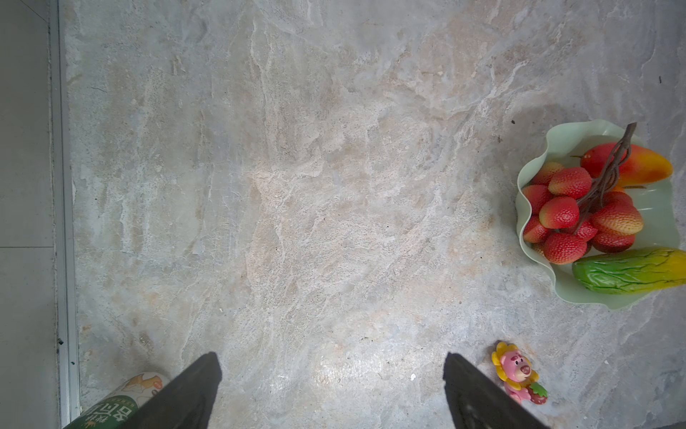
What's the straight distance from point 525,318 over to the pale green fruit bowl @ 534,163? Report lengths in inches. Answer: 8 inches or so.
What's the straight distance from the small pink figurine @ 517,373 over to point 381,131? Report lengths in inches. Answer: 14 inches or so.
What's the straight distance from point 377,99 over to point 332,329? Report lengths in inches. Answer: 12 inches or so.
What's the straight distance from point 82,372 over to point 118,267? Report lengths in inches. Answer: 5 inches or so.
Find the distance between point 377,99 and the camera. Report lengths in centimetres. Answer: Its depth is about 34 centimetres.
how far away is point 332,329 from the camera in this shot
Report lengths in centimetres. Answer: Depth: 32 centimetres.
